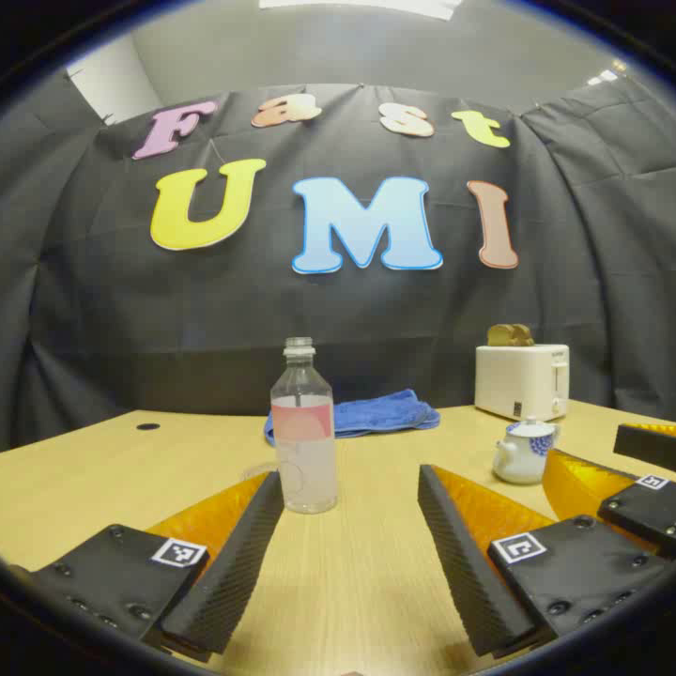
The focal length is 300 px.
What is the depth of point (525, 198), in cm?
74.1
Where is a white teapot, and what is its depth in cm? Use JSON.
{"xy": [530, 439], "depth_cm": 28.7}
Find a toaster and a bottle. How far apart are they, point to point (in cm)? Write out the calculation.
Toaster: pixel (522, 374), depth: about 50.6 cm
Bottle: pixel (300, 395), depth: about 27.5 cm
Offset in the image plane: about 39.1 cm
Depth offset = 50.6 - 27.5 = 23.1 cm
Distance = sqrt(offset in the image plane^2 + depth offset^2) = sqrt(39.1^2 + 23.1^2) = 45.4 cm
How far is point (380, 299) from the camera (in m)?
0.715
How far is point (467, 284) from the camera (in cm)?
72.4
